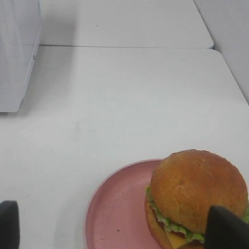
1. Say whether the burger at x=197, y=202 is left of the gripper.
No
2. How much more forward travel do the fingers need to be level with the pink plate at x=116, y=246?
Approx. 20.0 centimetres
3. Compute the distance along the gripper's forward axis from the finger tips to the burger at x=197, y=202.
Approx. 16.9 centimetres
